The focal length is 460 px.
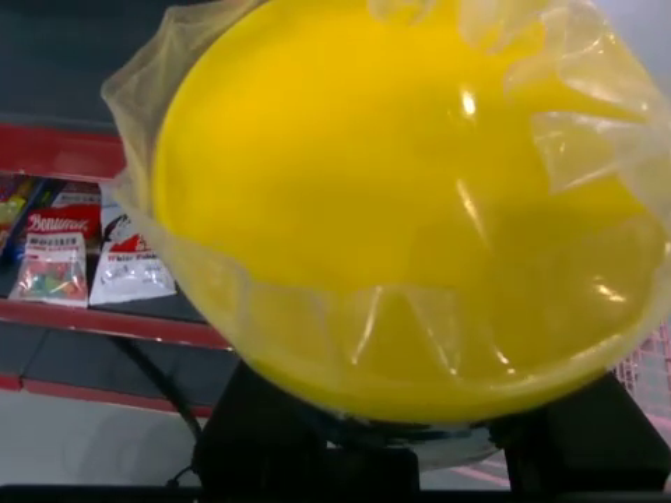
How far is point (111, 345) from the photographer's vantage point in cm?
115.1

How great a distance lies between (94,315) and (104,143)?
48.3 cm

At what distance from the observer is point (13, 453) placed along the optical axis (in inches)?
45.48

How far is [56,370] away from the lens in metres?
1.140

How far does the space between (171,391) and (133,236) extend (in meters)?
0.473

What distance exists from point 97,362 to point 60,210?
487 mm

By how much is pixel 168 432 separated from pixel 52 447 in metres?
0.283

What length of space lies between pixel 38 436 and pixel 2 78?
106.4 centimetres

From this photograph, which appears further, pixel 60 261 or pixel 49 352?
pixel 49 352

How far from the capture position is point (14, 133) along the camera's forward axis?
1.235 ft

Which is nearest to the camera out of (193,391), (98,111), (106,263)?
(98,111)

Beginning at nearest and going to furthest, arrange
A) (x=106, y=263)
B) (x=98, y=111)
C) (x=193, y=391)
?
1. (x=98, y=111)
2. (x=106, y=263)
3. (x=193, y=391)

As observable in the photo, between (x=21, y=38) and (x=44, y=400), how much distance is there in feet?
3.441

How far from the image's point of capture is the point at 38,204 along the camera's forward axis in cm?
82.9

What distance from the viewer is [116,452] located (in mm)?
1133

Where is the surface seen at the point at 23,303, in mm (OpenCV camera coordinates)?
(-500, 84, 770)

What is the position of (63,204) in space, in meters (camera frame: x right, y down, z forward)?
(-0.463, -0.080, 0.816)

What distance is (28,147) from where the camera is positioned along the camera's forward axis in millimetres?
380

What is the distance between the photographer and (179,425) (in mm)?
1134

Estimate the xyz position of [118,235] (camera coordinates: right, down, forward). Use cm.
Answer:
(-35.1, -2.6, 76.8)

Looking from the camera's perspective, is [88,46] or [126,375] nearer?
[88,46]

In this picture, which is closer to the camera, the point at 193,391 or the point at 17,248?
the point at 17,248

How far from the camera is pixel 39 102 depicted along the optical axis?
384 mm
